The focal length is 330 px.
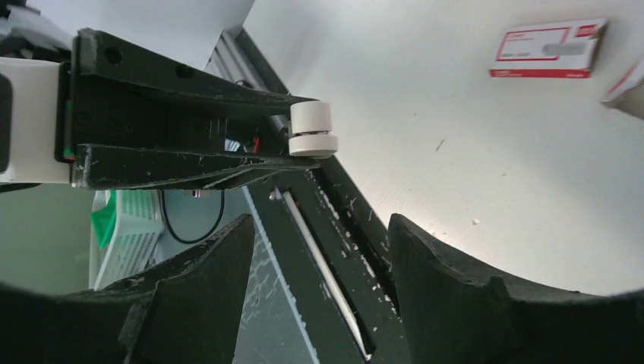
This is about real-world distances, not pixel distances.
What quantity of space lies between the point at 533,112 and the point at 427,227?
127 mm

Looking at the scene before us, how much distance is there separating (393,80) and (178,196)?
565 mm

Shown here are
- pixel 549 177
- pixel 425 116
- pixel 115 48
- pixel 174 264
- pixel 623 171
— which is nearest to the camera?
pixel 174 264

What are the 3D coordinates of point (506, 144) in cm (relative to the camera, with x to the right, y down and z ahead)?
(14.6, -3.0, 26.1)

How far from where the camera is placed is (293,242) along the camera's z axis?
424 mm

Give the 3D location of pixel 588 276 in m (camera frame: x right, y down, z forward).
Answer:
(0.172, 0.062, 0.212)

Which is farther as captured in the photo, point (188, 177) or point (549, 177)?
point (549, 177)

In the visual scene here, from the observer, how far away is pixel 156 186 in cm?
17.7

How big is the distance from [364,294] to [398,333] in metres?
0.05

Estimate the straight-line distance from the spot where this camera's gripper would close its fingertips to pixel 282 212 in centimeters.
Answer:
30.9

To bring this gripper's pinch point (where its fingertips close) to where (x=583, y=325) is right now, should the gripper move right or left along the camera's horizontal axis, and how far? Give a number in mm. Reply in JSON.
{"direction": "right", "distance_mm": 37}

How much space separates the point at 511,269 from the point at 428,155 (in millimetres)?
120

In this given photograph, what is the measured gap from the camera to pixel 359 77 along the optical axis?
15.45 inches

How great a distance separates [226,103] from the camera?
0.601ft

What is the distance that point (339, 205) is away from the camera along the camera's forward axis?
0.39 metres

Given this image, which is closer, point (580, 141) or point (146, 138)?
point (146, 138)

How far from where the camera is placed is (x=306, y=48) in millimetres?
481

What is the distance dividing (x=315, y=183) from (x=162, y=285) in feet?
1.13

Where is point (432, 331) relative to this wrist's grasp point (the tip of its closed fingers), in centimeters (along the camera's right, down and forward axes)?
(3.2, 2.5, -5.8)

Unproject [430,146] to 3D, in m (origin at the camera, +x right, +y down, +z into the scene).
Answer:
(0.100, -0.034, 0.310)

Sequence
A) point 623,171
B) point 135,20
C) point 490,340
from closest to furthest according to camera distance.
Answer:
1. point 490,340
2. point 623,171
3. point 135,20

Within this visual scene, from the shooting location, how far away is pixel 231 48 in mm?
666

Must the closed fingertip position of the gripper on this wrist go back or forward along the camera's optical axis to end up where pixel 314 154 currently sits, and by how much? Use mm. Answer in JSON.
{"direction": "forward", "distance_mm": 31}

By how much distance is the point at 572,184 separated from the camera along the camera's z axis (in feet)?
0.74

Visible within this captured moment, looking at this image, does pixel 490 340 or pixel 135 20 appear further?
pixel 135 20

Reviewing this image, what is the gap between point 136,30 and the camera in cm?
63.6

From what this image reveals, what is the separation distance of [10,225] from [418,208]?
3.948 feet
